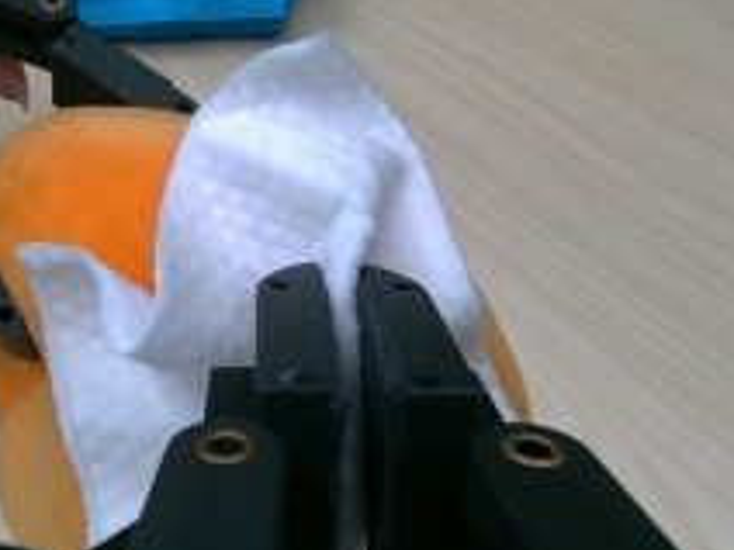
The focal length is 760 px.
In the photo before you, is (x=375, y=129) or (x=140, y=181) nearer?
(x=140, y=181)

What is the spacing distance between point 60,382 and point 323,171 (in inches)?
2.19

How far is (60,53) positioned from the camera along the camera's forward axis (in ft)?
0.492

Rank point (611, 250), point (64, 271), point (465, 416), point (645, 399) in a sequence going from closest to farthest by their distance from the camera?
point (465, 416)
point (64, 271)
point (645, 399)
point (611, 250)

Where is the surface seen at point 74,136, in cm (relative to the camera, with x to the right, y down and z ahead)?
(-5.6, -2.7, 13.7)

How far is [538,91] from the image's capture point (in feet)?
1.175

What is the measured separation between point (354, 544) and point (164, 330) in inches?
1.67

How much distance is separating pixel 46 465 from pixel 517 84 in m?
0.297

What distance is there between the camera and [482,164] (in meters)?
0.326

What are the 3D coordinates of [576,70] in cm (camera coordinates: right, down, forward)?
(9.6, -9.6, 36.9)

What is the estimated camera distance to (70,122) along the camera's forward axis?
142 mm

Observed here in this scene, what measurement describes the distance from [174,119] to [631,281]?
0.200m

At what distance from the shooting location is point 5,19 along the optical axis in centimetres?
14.7

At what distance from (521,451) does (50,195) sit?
0.316 feet

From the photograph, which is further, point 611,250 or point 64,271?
point 611,250

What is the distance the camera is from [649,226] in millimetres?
309

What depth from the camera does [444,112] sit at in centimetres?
34.7

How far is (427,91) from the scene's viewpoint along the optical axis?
0.356 metres

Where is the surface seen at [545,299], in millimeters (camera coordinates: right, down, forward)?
(63, 9, 284)

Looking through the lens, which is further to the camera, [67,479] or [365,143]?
[365,143]

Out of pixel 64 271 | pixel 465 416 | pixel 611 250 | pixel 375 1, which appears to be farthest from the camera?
pixel 375 1

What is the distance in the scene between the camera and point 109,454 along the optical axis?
102mm

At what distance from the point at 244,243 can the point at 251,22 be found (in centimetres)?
26.9
